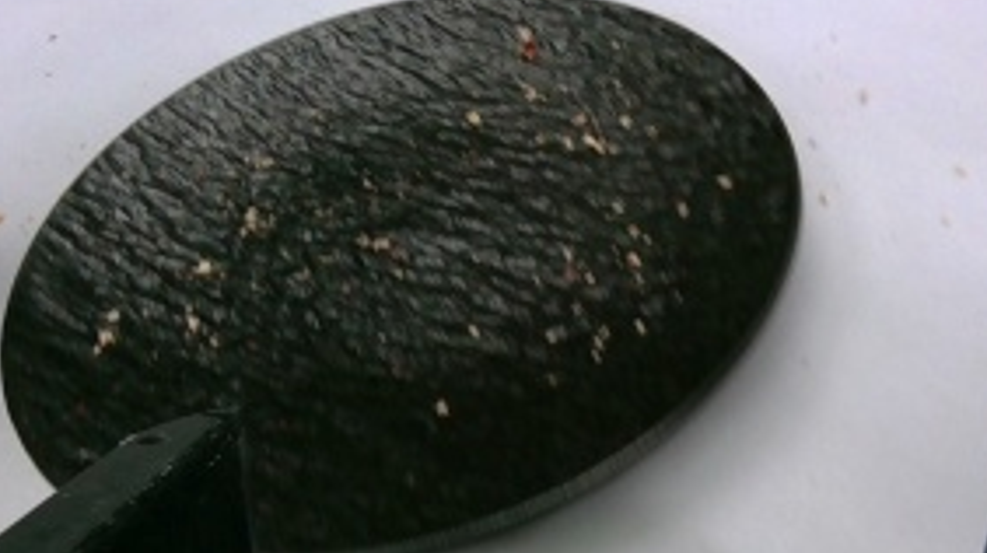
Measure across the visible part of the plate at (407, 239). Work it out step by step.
True size: about 20.0 cm
Opposite edges: (13, 414), (789, 141)
Size in the image = sqrt((789 - 13)^2 + (414 - 141)^2) = 823 px
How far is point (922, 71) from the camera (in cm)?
23.8
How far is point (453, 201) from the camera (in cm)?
22.0
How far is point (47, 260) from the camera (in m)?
0.210
